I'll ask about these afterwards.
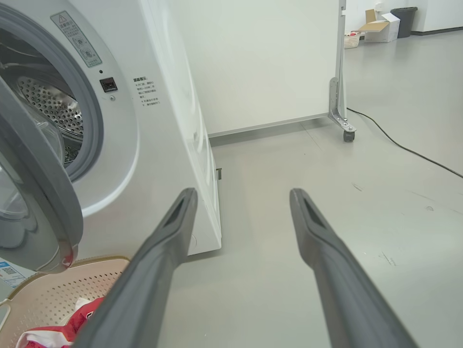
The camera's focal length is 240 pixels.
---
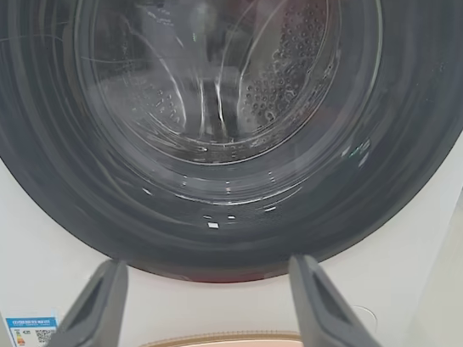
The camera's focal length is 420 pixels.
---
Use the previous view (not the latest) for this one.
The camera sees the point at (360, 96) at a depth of 133.5 centimetres.
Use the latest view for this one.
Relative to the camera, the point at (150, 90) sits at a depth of 44.8 centimetres.
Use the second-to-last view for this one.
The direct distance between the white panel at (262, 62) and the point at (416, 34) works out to 273.1 centimetres.
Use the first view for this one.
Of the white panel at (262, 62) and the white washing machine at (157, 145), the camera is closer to the white washing machine.
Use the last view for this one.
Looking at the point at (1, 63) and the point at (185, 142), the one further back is the point at (185, 142).
